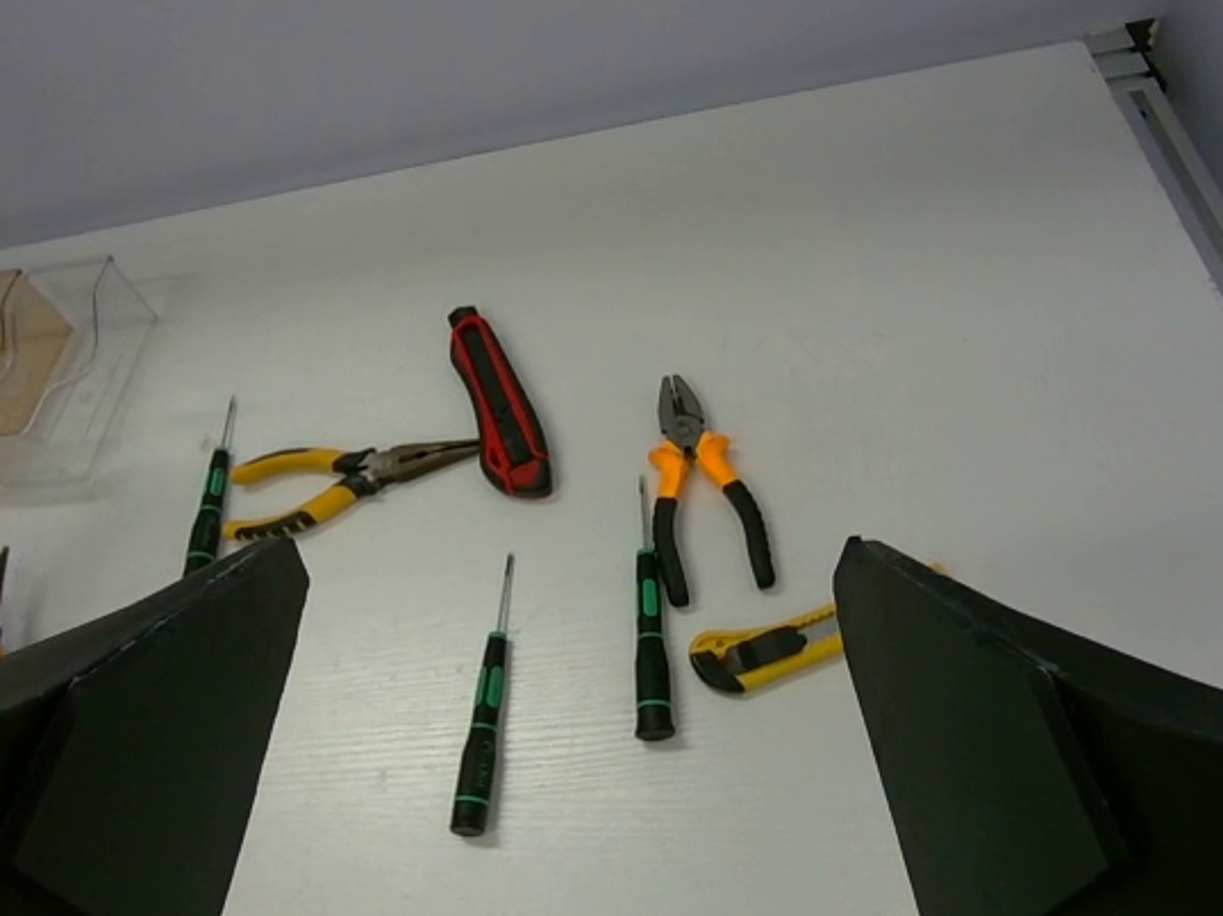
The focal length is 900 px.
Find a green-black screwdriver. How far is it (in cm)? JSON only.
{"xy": [476, 764], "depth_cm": 41.5}
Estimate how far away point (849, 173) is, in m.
0.595
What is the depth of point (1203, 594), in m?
0.390
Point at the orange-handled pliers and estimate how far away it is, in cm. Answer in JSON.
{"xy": [689, 442], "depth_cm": 49.1}
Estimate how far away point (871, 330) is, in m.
0.516
